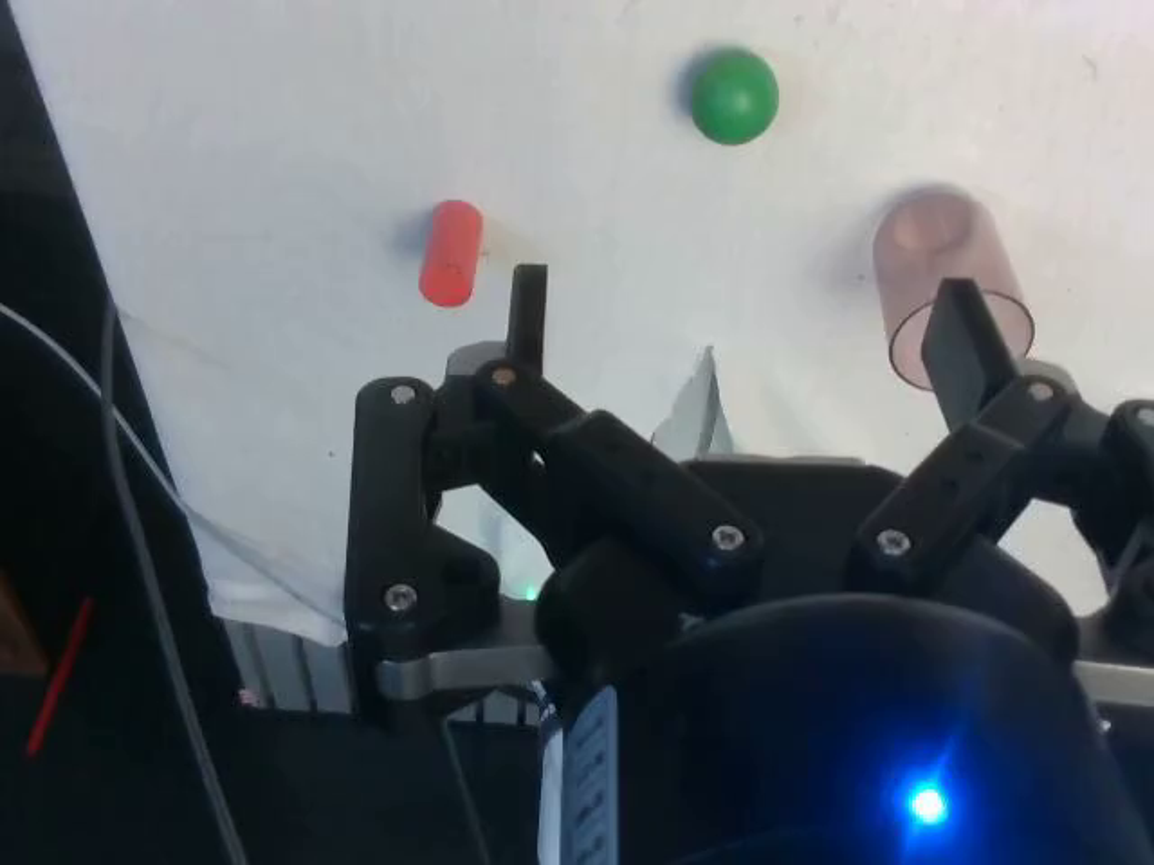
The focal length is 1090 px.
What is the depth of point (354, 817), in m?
1.153
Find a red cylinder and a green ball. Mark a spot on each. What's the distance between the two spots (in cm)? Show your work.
Red cylinder: pixel (451, 253), depth ≈ 58.3 cm
Green ball: pixel (734, 94), depth ≈ 51.8 cm
Offset in the image plane ≈ 15.4 cm
Depth offset = 58.3 − 51.8 = 6.5 cm
Straight-line distance = √(offset in the image plane² + depth offset²) = √(15.4² + 6.5²) = 16.7 cm
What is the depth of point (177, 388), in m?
0.749
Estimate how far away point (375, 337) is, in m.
0.700
